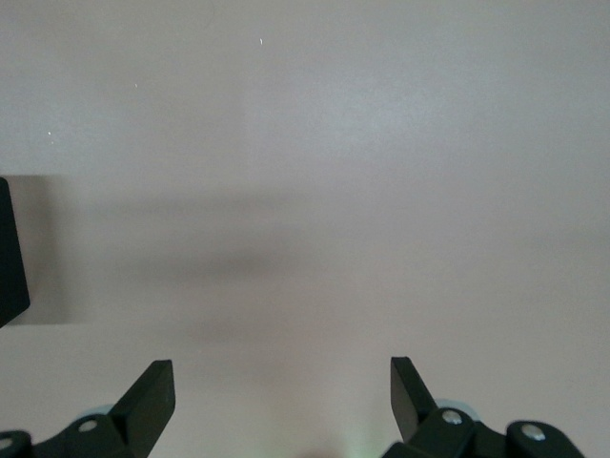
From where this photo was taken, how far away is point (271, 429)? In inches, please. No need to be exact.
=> 27 in
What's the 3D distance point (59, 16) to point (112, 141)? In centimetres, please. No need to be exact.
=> 19 cm
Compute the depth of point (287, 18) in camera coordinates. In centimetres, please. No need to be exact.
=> 53 cm
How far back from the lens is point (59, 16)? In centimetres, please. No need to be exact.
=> 53 cm
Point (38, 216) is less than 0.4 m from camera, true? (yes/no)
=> no
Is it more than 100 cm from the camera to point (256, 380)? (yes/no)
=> no
